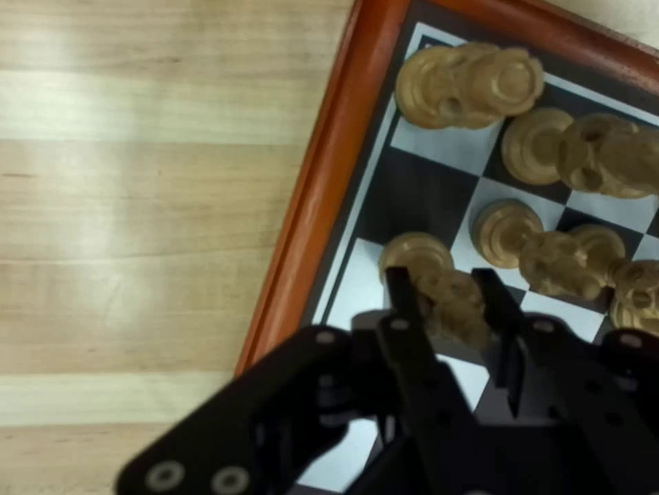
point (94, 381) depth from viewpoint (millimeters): 239
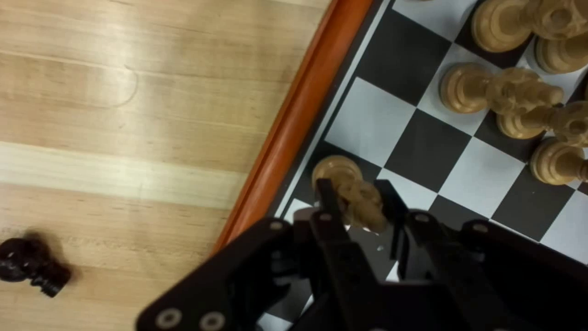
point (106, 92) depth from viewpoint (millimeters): 205
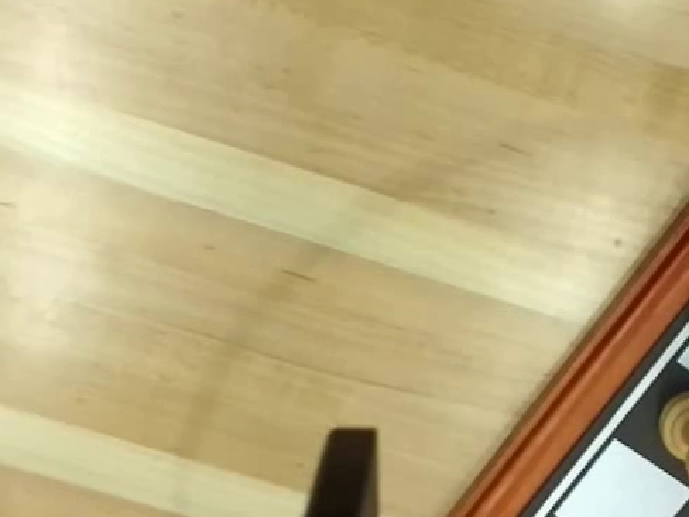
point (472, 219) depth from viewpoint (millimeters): 406
